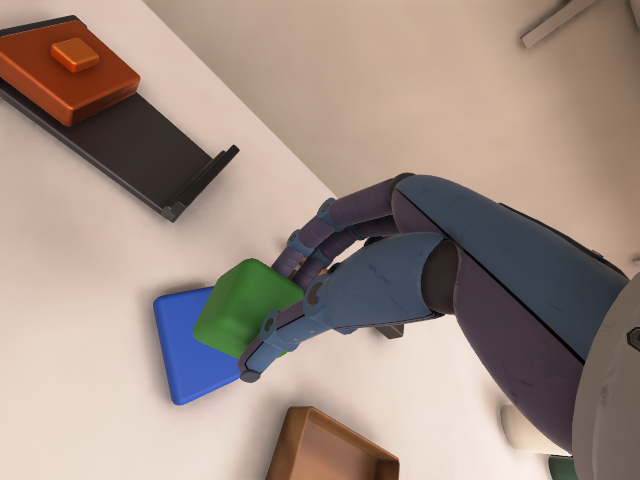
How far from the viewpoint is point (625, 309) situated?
0.168ft

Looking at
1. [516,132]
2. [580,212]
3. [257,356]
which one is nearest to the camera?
[257,356]

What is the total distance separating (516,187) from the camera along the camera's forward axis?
34.29 inches

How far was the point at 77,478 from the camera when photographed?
18.9 cm

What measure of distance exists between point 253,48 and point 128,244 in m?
0.752

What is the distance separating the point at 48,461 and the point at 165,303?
11.3 centimetres

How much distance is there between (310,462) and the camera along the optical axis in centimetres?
29.6

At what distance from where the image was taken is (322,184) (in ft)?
1.644

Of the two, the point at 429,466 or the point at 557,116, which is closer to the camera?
the point at 429,466

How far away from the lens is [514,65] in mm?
674

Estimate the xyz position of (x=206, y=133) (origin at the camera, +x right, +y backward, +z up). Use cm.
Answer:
(-14.3, -36.9, 13.4)

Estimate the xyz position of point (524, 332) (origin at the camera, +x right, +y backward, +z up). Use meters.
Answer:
(0.042, -0.060, -0.019)

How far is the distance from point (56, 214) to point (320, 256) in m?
0.215

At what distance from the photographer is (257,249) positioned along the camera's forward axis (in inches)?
14.00

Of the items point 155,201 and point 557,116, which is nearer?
point 155,201

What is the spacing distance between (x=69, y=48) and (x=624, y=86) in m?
0.987

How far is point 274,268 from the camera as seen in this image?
194mm

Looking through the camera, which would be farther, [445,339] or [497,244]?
[445,339]

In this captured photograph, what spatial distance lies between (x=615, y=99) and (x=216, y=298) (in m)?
0.954

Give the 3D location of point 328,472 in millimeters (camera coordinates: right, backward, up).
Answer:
(9, -306, -243)

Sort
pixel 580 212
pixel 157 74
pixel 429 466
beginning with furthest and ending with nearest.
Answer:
pixel 580 212 → pixel 429 466 → pixel 157 74

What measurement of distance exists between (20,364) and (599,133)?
3.566 feet

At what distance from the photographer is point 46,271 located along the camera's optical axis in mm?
216
